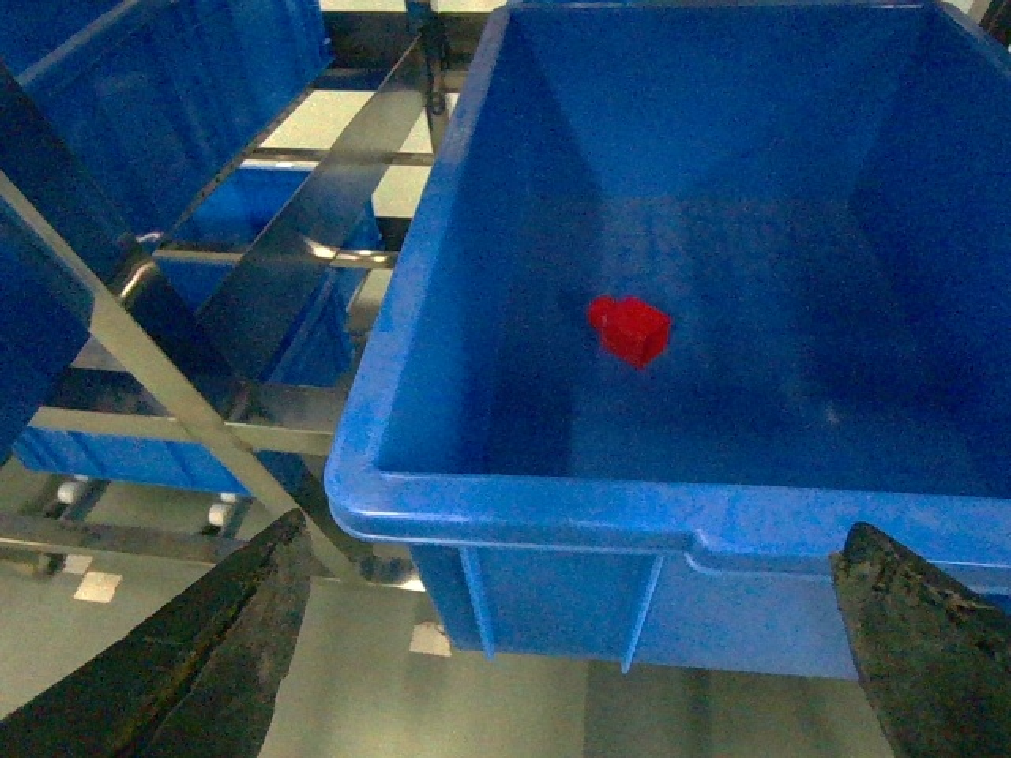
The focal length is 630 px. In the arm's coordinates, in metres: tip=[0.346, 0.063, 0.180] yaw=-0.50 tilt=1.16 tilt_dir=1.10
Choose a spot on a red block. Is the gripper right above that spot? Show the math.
Red block: at (631, 329)
Going straight down, the gripper lands at: (569, 745)
Gap right in the picture: about 0.052 m
Gap up in the picture: about 0.262 m
Picture right, in the arm's axes = (cos(yaw), sin(yaw)) = (cos(-0.50), sin(-0.50)) = (0.878, -0.479)
Picture up, in the arm's axes = (-sin(yaw), cos(yaw)) = (0.479, 0.878)
Move = gap right * picture right + gap up * picture up = 0.052 * (0.878, -0.479) + 0.262 * (0.479, 0.878) = (0.171, 0.205) m
Target = tip + move = (0.346, 0.063) + (0.171, 0.205) = (0.517, 0.268) m
Distance to move = sqrt(0.171^2 + 0.205^2) = 0.267 m
Lined up (within 0.02 m)? 0.267 >= 0.02, so no
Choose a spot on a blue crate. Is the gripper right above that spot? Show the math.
Blue crate: at (632, 521)
Going straight down, the gripper lands at: (569, 745)
Gap right in the picture: about 0.019 m
Gap up in the picture: about 0.038 m
Picture right, in the arm's axes = (cos(yaw), sin(yaw)) = (cos(-0.50), sin(-0.50)) = (0.878, -0.479)
Picture up, in the arm's axes = (-sin(yaw), cos(yaw)) = (0.479, 0.878)
Move = gap right * picture right + gap up * picture up = 0.019 * (0.878, -0.479) + 0.038 * (0.479, 0.878) = (0.035, 0.024) m
Target = tip + move = (0.346, 0.063) + (0.035, 0.024) = (0.381, 0.087) m
Distance to move = sqrt(0.035^2 + 0.024^2) = 0.042 m
Lined up (within 0.02 m)? 0.042 >= 0.02, so no
